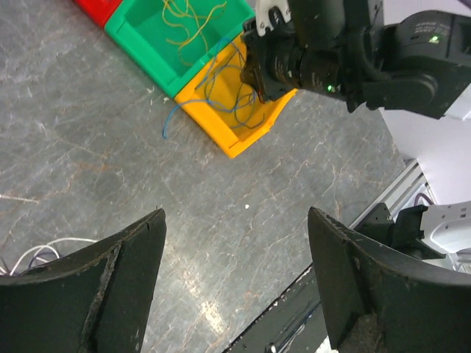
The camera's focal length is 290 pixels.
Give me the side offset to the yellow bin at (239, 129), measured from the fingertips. 3 mm right.
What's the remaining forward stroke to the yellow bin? About 277 mm.
